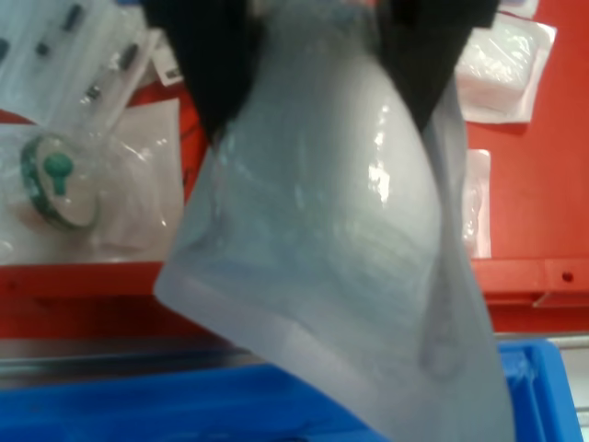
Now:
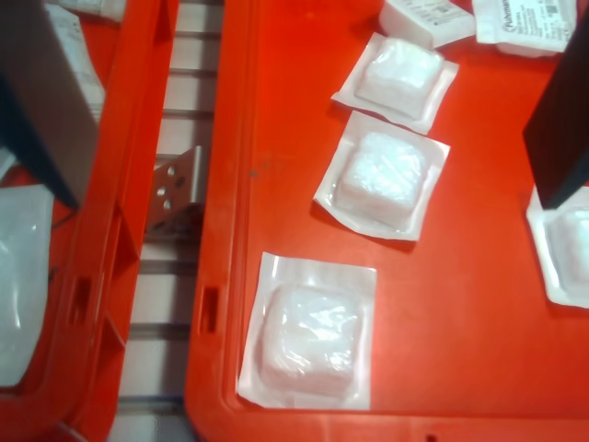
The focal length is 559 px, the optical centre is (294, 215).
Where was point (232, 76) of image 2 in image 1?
out of view
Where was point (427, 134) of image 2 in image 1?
[532, 18]
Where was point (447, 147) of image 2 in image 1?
[553, 30]
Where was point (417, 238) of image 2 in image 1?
[529, 120]
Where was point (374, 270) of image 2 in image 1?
[487, 154]
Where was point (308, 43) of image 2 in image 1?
out of view
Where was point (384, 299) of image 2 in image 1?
[498, 180]
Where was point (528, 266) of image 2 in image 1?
out of view
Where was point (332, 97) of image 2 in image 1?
out of view
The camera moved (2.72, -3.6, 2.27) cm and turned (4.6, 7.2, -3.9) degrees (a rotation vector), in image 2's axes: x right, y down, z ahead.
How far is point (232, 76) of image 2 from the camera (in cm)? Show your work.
Same point in image 1: out of view, so can't triangulate
Depth: about 31.6 cm
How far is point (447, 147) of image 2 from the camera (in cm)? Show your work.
Same point in image 1: (553, 30)
Lens distortion: small
Corrected for the turn = (553, 30) rotated by (-4.6, -7.2, 3.9) degrees = (477, 101)
Parallax in y = 101 - 147 = -46 px
Pixels from centre = 101 - 215 = -114 px
Depth = (focal length * move down - pixels from centre * move ahead) / parallax = (559 * (-3.6) - (-114) * 2.27) / (-46) = (-2012.4 - (-258.78)) / (-46) = -1753.62 / (-46) = 38.1 cm
